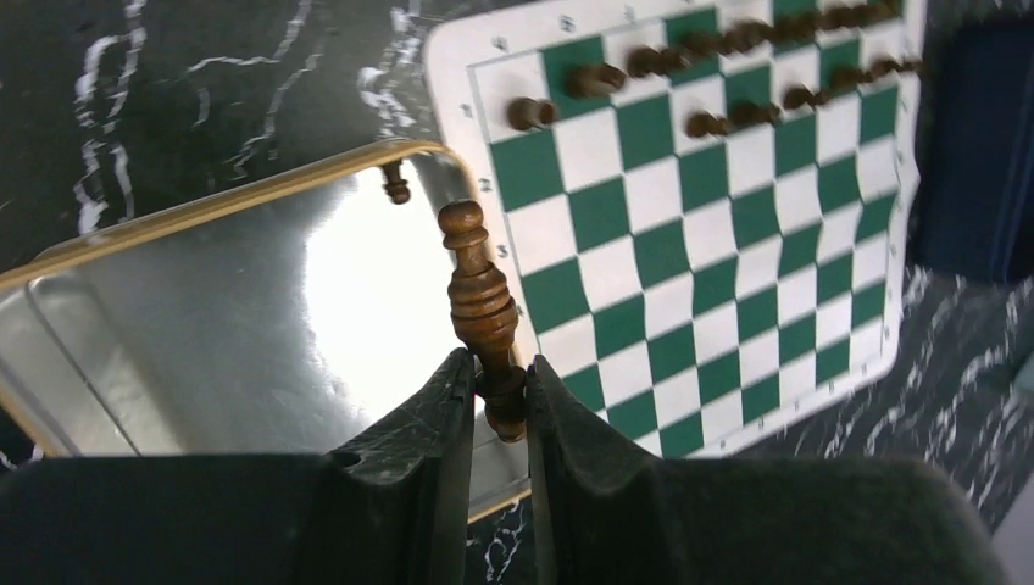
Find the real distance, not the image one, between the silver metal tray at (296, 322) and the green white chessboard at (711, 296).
Around 25.7 centimetres
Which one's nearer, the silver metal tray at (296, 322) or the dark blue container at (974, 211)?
The silver metal tray
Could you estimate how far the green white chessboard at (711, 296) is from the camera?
Around 35.1 centimetres
